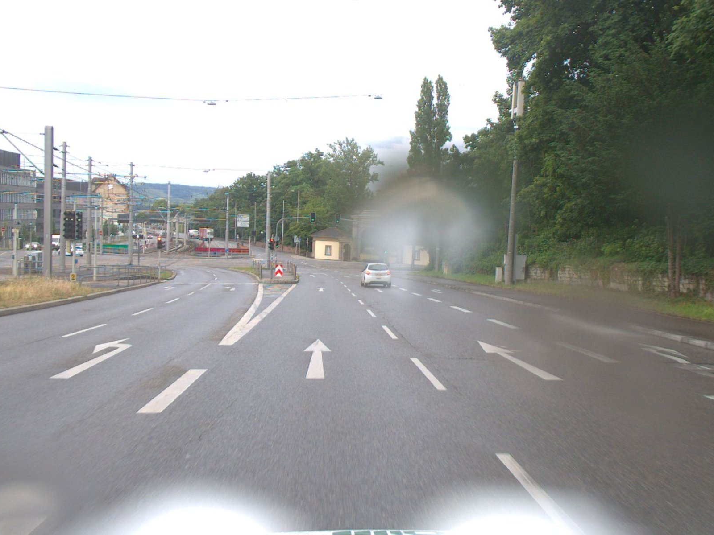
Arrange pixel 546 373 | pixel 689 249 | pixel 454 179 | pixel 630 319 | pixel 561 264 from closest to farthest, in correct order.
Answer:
pixel 546 373
pixel 630 319
pixel 689 249
pixel 561 264
pixel 454 179

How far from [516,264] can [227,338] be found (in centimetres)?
3205

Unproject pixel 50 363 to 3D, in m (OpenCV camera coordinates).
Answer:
(-4.47, 1.34, 10.48)

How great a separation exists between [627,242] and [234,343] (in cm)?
2091

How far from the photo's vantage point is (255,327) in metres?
16.4

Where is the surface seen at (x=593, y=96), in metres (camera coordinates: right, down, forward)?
(7.78, -5.34, 23.71)

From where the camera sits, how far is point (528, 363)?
10.8 meters

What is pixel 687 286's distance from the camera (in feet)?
80.7

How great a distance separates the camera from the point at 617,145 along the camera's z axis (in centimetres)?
2091

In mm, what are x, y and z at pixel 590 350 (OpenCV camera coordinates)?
(4038, 1376, 12515)

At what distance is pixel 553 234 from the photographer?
1754 inches

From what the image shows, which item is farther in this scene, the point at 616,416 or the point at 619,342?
the point at 619,342

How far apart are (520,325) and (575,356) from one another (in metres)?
5.29

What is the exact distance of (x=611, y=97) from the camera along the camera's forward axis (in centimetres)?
2259

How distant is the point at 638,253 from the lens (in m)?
28.9

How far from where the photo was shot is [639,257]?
2841cm

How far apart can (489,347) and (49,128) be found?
26324 mm

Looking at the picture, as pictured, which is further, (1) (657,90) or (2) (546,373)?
(1) (657,90)

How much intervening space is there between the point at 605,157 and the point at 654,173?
1.56 metres

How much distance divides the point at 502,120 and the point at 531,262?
12.8 meters

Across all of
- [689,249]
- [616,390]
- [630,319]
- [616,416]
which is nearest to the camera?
[616,416]

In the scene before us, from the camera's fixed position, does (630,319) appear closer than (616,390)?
No

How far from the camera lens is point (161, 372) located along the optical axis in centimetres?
972
